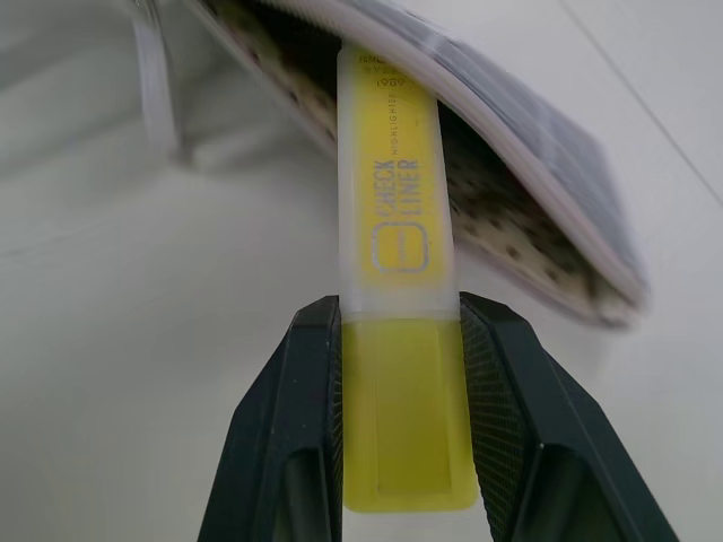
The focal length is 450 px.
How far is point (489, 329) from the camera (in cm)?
7.4
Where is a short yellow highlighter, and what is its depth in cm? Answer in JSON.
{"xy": [408, 446], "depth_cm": 7.9}
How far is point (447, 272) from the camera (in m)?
0.09
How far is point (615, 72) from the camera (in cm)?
23.4
